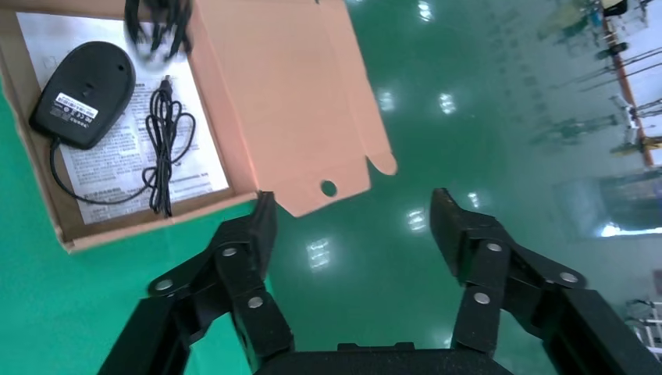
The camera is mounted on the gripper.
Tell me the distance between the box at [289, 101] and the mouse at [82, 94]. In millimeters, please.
210 millimetres
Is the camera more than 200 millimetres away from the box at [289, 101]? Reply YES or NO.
YES
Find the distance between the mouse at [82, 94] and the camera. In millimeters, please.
314 millimetres
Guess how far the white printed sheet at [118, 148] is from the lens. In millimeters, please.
342 millimetres
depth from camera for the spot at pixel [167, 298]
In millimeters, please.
92 millimetres
